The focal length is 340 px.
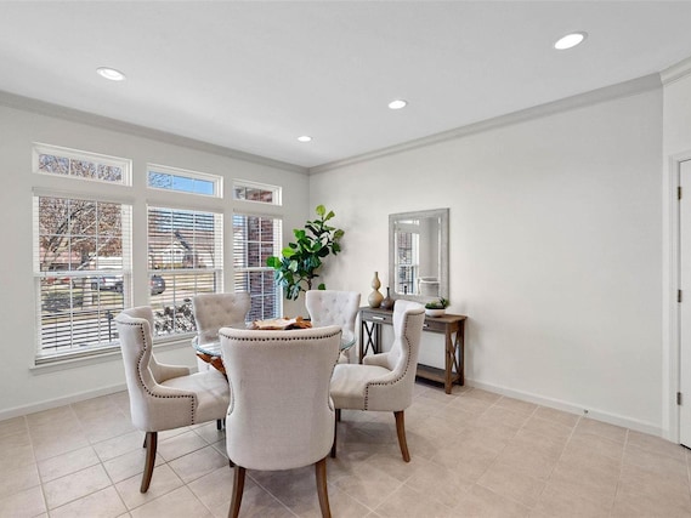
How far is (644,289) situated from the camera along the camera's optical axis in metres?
2.87

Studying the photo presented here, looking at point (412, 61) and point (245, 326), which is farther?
point (245, 326)

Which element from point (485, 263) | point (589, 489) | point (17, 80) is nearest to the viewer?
point (589, 489)

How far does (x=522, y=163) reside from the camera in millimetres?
3476

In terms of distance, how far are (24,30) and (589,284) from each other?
4.57m

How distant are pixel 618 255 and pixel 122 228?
4.70m

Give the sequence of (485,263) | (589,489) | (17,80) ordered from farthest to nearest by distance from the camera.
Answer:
(485,263) → (17,80) → (589,489)

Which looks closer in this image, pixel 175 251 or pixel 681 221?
pixel 681 221

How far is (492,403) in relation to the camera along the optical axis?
134 inches

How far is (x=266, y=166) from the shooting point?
4882 mm

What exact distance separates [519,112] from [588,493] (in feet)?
10.2

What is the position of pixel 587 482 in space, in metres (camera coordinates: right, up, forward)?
(1.50, -1.39, 2.22)

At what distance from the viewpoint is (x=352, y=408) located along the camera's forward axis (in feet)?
7.73

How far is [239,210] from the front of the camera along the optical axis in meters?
4.57

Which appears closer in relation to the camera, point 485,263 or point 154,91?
point 154,91

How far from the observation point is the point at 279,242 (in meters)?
5.12

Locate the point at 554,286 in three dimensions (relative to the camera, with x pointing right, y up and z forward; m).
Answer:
(1.93, -0.26, 3.30)

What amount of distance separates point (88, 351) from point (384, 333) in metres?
3.36

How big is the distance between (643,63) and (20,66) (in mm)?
4567

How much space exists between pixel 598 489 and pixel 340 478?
1551 mm

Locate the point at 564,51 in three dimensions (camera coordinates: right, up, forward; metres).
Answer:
(1.49, 1.43, 2.44)

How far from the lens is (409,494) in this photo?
6.73 ft

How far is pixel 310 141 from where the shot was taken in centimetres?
418
